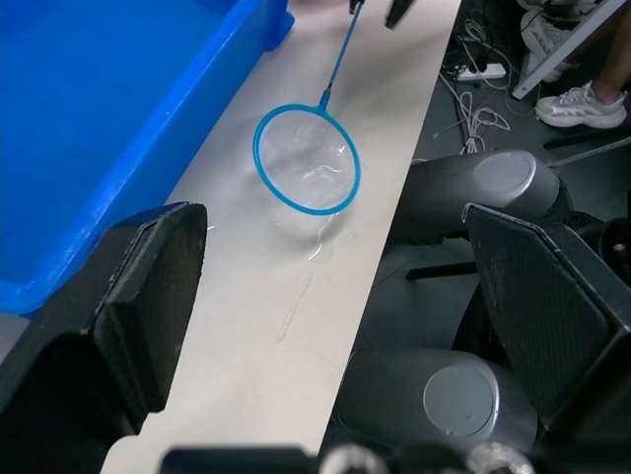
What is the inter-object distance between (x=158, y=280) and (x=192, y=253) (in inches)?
0.85

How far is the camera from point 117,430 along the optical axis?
0.214 feet

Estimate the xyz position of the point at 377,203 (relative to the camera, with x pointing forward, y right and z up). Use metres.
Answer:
(0.306, 0.049, 0.024)

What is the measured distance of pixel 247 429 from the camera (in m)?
0.222

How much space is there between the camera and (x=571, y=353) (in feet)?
0.205

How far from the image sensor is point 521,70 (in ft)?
4.249

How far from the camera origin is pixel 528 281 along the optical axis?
7.3 cm

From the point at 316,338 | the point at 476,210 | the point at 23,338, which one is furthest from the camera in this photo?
the point at 316,338

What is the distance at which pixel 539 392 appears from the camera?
7.1 centimetres

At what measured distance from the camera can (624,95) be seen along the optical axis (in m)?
1.109

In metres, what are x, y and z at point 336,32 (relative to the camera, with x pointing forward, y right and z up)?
(0.335, 0.019, 0.176)

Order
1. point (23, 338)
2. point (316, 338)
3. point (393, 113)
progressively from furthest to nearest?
point (393, 113)
point (316, 338)
point (23, 338)

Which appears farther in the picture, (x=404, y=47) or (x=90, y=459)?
(x=404, y=47)

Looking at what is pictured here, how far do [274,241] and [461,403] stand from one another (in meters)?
0.200

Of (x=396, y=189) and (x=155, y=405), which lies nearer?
(x=155, y=405)

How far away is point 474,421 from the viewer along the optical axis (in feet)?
0.964

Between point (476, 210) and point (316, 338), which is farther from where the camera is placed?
point (316, 338)

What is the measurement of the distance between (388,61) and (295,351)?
26.6 cm

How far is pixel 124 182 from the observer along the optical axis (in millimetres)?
149

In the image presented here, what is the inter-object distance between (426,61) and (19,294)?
1.184 feet

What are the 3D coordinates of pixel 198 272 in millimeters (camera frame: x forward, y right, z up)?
(93, -28, -9)

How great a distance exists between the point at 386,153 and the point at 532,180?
0.549 feet

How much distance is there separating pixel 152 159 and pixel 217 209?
0.105 m
